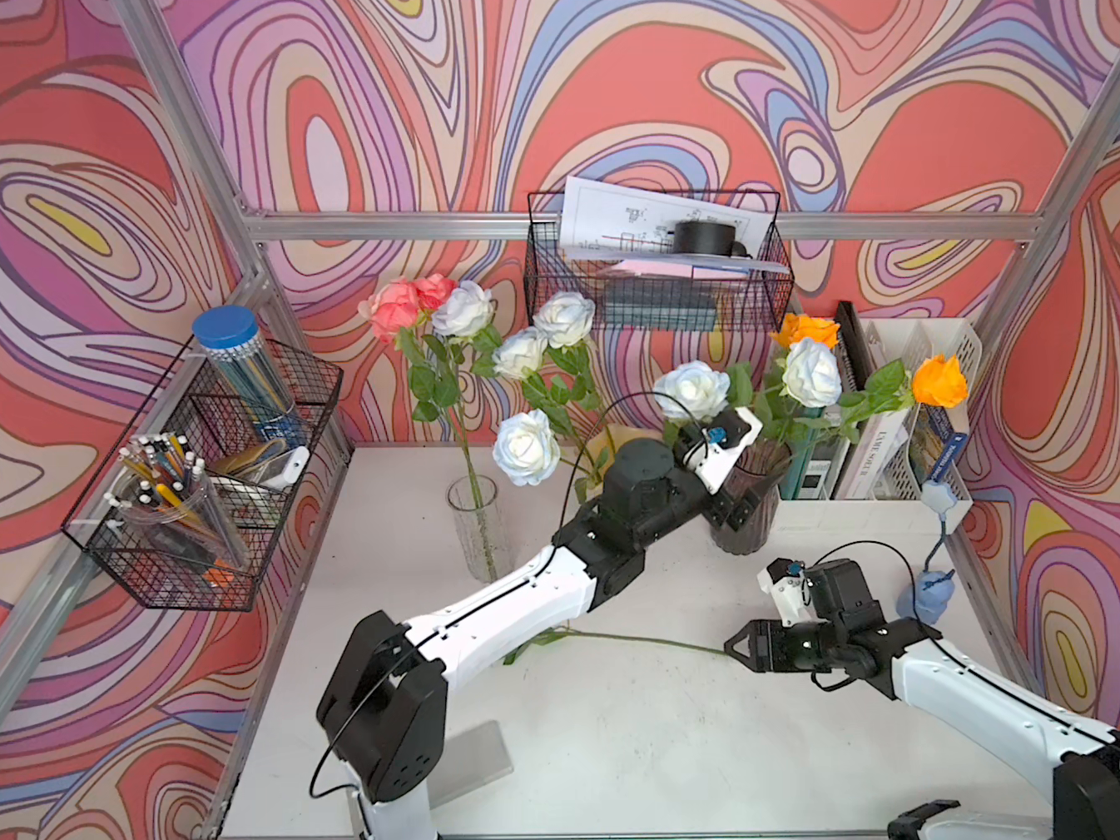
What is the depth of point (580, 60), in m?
0.783
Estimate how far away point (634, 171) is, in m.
0.884
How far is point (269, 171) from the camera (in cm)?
86.3
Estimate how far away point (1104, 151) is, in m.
0.822
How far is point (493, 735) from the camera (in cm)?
85.3
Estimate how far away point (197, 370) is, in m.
0.784
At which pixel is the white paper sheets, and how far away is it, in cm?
(607, 223), 87.4 cm
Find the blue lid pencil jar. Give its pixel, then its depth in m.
(228, 335), 0.704 m
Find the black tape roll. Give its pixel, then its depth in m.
(704, 237), 0.835 m
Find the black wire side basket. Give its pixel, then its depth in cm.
(188, 510), 62.8 cm
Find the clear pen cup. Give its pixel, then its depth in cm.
(165, 497), 58.9 cm
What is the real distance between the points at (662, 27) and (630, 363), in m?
0.501
